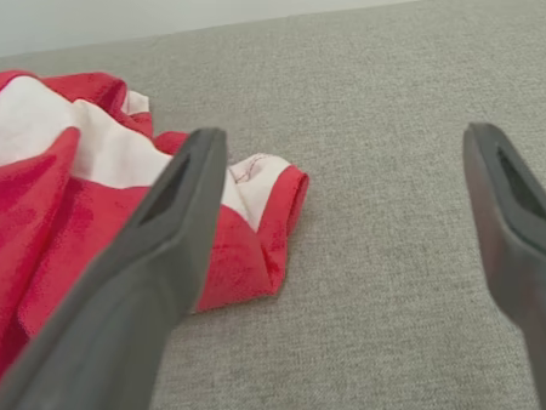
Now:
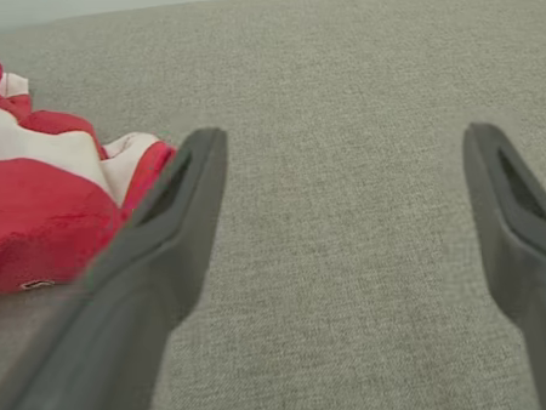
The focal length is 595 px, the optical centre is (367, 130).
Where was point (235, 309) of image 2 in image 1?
[379, 349]
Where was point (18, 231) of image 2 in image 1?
hidden
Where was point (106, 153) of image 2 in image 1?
[239, 177]
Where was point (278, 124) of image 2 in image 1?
[402, 145]
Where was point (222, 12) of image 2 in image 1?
[329, 27]
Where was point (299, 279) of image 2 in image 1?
[443, 317]
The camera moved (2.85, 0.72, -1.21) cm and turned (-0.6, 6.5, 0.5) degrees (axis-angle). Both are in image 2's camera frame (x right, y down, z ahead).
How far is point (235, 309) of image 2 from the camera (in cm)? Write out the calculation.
Match in image 1: (379, 349)
Lens distortion: small
Without the rotation = (379, 349) rotated by (0.6, -6.5, -0.5) degrees = (313, 343)
Shift in x = 313 - 235 = 78 px
Pixels from centre = 313 - 367 = -54 px
Depth = (focal length * move right - pixels from centre * move ahead) / shift = (595 * 2.85 - (-54) * (-1.21)) / 78 = (1695.75 - 65.34) / 78 = 1630.41 / 78 = 20.9 cm
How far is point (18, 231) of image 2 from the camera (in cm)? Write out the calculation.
Match in image 1: hidden, so can't triangulate
Estimated depth: about 18.8 cm
